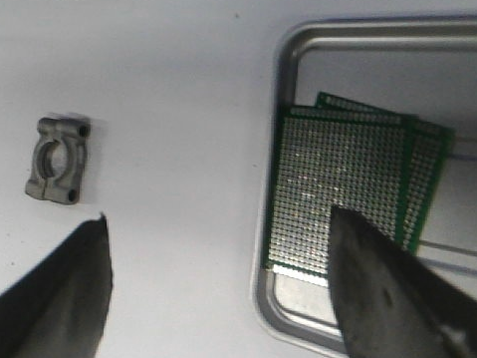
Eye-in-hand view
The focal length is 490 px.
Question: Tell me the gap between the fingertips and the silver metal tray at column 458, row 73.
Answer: 5.6 in

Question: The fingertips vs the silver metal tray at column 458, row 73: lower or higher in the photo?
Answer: lower

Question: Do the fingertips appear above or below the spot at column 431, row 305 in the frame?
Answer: above

